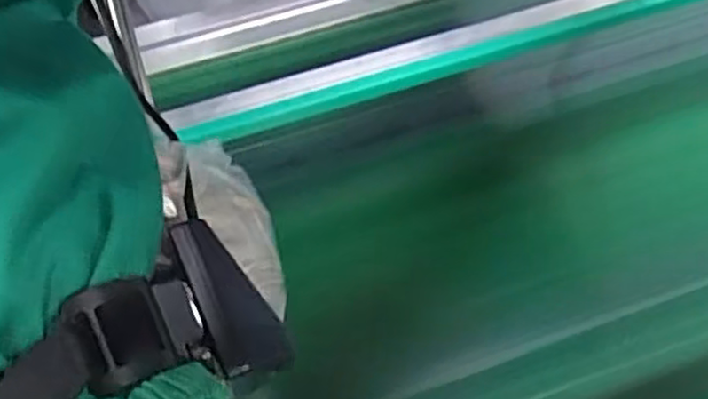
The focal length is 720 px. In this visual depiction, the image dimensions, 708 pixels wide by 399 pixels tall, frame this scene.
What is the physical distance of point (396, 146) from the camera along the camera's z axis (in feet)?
1.652

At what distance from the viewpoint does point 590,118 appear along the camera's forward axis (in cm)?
52.3

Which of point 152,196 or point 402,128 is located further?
point 402,128

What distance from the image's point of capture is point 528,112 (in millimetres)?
522

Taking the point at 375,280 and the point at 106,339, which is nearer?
the point at 106,339

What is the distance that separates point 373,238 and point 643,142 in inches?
8.13

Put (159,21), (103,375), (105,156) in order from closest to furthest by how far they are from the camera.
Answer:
1. (103,375)
2. (105,156)
3. (159,21)

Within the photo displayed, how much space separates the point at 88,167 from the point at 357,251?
0.745 feet

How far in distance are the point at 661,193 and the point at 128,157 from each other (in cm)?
37.0

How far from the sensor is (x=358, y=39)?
20.84 inches

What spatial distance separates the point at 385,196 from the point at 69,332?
0.961 ft

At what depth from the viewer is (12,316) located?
8.88 inches

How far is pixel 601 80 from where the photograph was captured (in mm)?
530

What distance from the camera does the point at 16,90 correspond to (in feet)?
0.853

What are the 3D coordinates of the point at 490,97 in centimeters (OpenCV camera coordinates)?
(9.8, -7.4, 52.2)

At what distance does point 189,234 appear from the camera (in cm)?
28.8

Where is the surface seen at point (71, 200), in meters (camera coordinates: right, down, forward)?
(-0.110, 0.000, 0.272)

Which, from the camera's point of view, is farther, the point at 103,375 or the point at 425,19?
the point at 425,19

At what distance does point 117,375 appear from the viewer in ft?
0.758

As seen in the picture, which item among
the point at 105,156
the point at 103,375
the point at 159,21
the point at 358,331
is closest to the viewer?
the point at 103,375

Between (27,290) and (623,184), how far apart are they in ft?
1.339

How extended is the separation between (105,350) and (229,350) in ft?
0.161

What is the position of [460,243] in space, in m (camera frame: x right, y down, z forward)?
(0.072, 0.030, 0.494)
